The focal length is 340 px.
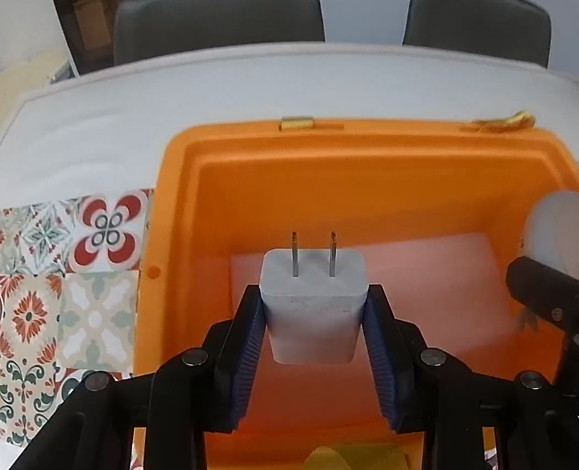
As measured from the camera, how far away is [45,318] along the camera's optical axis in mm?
274

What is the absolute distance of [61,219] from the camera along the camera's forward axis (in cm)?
33.4

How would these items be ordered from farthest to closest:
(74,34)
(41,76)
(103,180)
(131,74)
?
1. (41,76)
2. (74,34)
3. (131,74)
4. (103,180)

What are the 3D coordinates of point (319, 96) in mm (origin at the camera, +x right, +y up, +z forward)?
(40, 191, 436)

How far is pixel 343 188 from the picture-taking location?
0.228m

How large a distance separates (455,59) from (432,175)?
45.8 centimetres

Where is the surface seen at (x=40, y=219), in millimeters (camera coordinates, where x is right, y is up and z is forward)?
(-308, 12, 333)

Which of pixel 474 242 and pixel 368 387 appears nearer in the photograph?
pixel 368 387

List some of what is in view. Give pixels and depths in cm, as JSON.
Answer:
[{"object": "patterned tile runner", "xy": [38, 276], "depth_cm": 29.7}, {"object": "white two-prong plug adapter", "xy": [314, 308], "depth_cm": 11.1}, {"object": "open orange bin", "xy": [355, 145], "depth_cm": 20.0}]

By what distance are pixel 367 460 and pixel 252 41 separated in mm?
592

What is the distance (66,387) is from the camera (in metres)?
0.241

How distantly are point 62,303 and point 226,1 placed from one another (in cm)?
51.2

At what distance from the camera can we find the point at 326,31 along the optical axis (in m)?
0.894

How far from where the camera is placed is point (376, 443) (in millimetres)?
102

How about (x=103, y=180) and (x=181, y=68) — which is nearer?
(x=103, y=180)

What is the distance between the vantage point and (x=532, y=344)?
0.729 feet

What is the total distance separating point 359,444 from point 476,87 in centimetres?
56.7

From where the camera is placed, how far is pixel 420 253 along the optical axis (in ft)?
0.979
